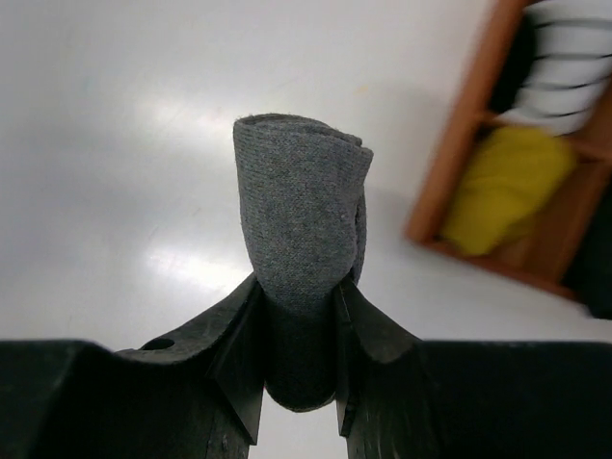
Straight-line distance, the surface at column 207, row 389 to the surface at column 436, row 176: 22.5 centimetres.
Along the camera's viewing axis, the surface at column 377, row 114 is 27.0 centimetres out.
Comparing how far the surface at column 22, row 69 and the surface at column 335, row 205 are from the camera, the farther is the surface at column 22, row 69.
